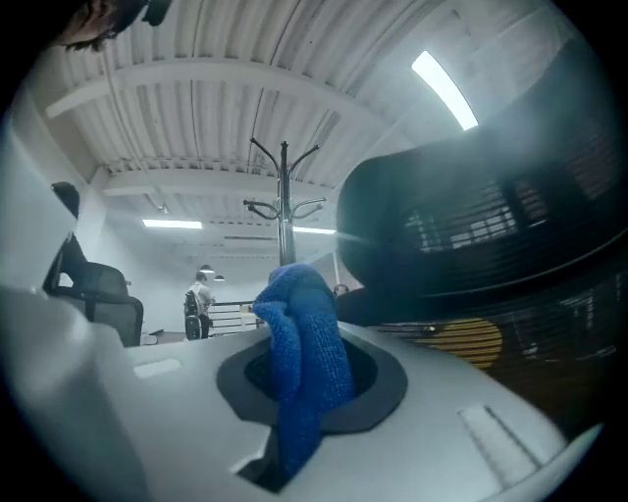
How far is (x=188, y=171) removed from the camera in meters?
1.698

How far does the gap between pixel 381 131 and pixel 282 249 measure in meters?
1.836

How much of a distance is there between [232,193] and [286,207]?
6.848 ft

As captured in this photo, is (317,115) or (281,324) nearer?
(281,324)

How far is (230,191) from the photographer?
2006 mm

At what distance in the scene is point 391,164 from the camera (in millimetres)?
107

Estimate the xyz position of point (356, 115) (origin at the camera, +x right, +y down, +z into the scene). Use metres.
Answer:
(0.422, -1.369, 1.183)

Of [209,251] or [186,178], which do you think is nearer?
[186,178]

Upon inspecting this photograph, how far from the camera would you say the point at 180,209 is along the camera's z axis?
8.382 feet

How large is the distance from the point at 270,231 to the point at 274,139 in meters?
2.830

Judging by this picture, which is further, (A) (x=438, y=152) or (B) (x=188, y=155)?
(B) (x=188, y=155)

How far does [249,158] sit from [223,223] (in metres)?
2.349

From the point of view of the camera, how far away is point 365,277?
113mm

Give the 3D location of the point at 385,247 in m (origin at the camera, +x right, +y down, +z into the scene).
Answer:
(0.052, -0.001, 0.105)

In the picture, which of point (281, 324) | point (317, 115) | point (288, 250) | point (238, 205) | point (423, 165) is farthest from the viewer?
point (238, 205)

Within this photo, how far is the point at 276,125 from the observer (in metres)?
1.439

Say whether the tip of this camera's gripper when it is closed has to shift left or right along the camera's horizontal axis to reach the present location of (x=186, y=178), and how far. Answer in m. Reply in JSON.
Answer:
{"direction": "left", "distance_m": 1.916}

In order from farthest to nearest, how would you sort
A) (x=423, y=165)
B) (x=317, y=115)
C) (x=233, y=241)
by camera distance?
(x=233, y=241) → (x=317, y=115) → (x=423, y=165)

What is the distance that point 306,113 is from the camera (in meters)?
1.338

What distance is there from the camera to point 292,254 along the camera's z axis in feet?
1.568

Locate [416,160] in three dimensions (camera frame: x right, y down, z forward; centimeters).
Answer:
(8.2, -7.2, 9.7)

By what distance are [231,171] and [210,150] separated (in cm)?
47.3

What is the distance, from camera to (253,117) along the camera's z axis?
128.0 cm

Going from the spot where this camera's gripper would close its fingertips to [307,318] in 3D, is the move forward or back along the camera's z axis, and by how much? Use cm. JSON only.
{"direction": "back", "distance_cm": 3.2}

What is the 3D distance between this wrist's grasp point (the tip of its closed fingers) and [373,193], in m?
0.110

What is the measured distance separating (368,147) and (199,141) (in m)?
2.322

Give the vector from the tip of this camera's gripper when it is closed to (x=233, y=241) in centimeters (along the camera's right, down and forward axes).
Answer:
(-243.1, -25.9, 394.7)
